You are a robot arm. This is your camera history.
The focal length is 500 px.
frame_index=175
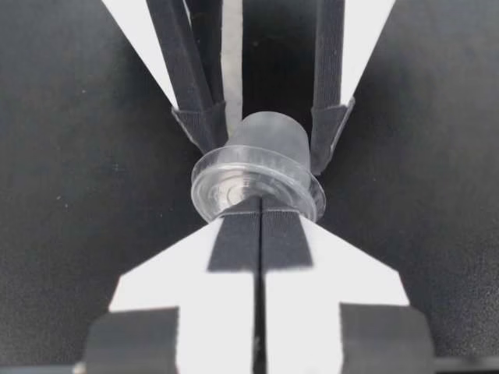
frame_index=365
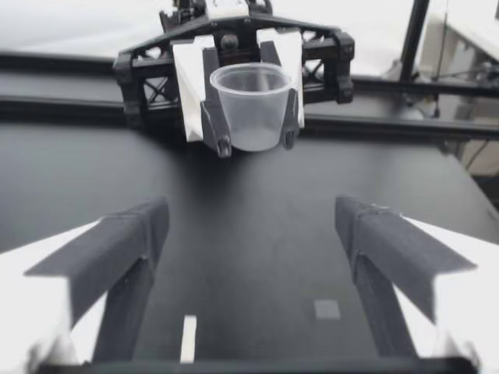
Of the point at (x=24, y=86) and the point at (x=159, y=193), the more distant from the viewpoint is the point at (x=24, y=86).
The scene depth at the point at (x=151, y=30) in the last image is 88.2 cm.
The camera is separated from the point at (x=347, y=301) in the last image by 39.6 cm.
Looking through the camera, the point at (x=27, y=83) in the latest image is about 69.6 cm away.
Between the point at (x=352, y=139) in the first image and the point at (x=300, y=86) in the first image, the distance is 3.1 cm.
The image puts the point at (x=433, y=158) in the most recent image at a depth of 61.6 cm.
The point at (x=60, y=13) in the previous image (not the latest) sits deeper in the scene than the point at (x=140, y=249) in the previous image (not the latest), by 3.5 cm.
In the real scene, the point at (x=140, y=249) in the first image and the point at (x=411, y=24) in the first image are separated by 14.6 cm, point to point.
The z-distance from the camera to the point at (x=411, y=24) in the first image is 21.2 cm.
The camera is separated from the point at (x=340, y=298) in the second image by 39.9 cm.
